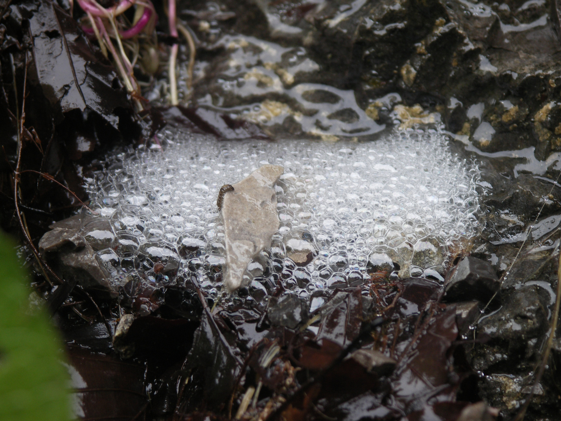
- What is the distance between the camera and the cluster of bubbles at (313, 207)? I need it in centimeters.
= 23.8
- What is the distance between the camera and point (206, 126)? I need it in centimeters.
= 27.6
- What is the distance between the camera and the dark wet stone at (513, 329)? I need it in centimeters.
= 18.9
- What is the distance between the camera and the flat rock in foam? I need it in centimeters.
= 21.8
